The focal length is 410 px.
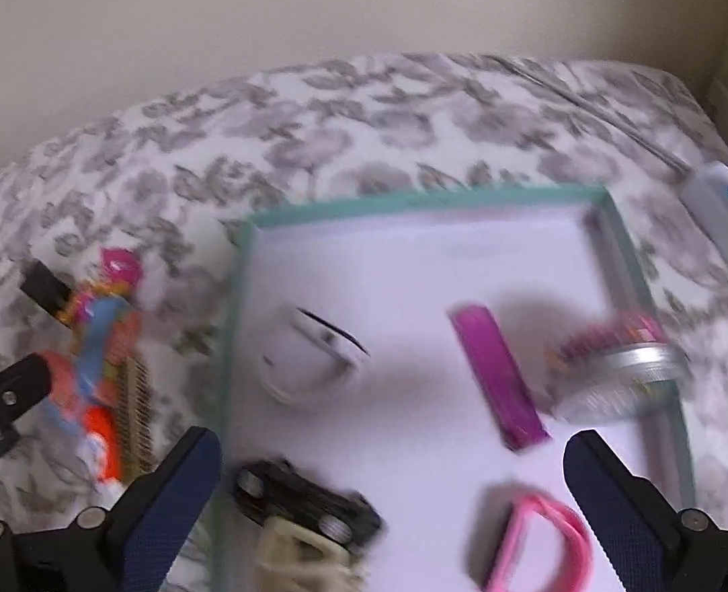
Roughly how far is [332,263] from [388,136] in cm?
12.6

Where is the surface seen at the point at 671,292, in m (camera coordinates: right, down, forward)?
(0.195, -0.004, 0.211)

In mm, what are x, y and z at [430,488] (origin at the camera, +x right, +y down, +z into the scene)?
(31, 92, 181)

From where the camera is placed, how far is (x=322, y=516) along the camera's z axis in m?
0.16

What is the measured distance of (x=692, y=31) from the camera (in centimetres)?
29.3

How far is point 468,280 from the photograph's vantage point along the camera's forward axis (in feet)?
0.77

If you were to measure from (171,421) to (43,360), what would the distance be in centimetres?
9.9

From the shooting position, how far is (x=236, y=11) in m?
0.35

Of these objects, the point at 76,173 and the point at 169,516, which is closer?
the point at 169,516

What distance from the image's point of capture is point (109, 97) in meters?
0.43

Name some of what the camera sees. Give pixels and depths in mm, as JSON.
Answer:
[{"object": "teal-rimmed tray", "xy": [238, 320], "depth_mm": 224}]

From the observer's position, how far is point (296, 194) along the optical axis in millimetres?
293

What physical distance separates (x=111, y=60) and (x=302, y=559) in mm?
560

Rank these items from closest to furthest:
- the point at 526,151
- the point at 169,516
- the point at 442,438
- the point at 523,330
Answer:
the point at 169,516 → the point at 442,438 → the point at 523,330 → the point at 526,151

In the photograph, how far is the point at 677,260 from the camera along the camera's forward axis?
22.1 centimetres

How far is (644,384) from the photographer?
141mm

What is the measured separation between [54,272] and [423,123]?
0.36 metres

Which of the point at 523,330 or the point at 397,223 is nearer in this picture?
the point at 523,330
